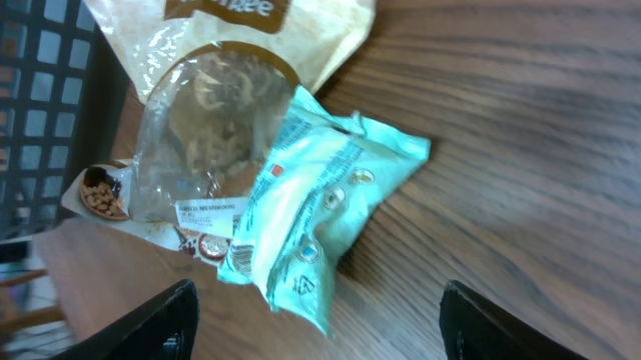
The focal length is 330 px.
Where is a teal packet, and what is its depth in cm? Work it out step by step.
Location: (342, 160)
Edges: (278, 309), (365, 117)
Size in pixels = sqrt((365 - 278)^2 + (309 - 117)^2) = 211 px
Physical size ≈ 10.6 cm
Distance from the camera = focal length * physical size / size in pixels = 330 * 10.6 / 211 = 16.6 cm
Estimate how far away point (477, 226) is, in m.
0.154
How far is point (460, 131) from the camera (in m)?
0.158
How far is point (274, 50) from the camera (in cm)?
16.9
